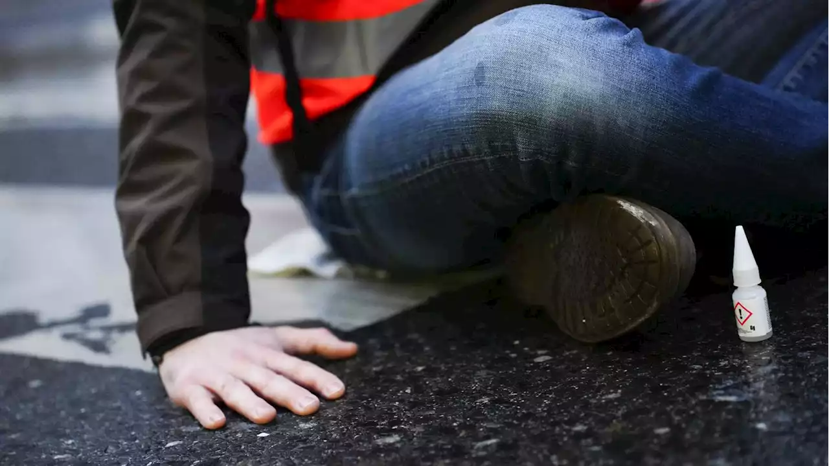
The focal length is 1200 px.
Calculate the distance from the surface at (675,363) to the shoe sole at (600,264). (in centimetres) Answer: 10.7 cm
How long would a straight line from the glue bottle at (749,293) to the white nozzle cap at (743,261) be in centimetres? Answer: 2.9 cm
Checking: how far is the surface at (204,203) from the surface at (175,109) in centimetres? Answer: 9.9 cm
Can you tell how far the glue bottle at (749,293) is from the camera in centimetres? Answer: 103.4 cm
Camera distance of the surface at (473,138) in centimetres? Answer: 109.3 cm
